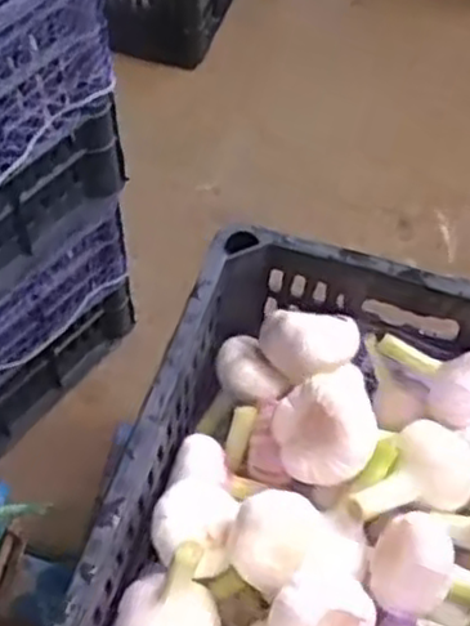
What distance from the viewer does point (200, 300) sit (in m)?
0.585

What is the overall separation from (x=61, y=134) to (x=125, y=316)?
33.4 centimetres

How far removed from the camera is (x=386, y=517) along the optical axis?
0.575 m

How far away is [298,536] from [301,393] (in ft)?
0.340

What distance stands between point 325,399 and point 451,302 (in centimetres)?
12.3

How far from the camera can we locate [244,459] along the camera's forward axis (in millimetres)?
615

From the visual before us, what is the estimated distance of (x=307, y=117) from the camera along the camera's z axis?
1174 mm

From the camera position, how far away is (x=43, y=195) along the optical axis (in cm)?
67.7

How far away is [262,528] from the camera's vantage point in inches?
20.18

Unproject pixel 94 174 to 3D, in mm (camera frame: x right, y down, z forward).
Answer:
(-120, -118, 718)

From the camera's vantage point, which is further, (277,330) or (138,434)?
(277,330)

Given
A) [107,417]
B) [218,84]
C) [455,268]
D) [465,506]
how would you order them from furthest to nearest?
[218,84]
[455,268]
[107,417]
[465,506]

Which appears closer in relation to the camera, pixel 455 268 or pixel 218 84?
pixel 455 268

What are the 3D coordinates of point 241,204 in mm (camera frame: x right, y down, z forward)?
(8, -143, 1113)

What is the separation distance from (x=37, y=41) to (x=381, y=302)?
30.6 cm

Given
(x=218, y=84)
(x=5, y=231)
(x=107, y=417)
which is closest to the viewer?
(x=5, y=231)

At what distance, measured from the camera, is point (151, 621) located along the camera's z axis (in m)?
0.509

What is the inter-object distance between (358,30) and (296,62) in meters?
0.120

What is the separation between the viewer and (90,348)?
3.008ft

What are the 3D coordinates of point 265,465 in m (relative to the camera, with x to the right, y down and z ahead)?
(0.022, 0.110, 0.613)

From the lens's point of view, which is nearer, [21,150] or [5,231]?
[21,150]

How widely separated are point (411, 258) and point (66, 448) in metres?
0.515

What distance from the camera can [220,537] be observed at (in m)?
0.544
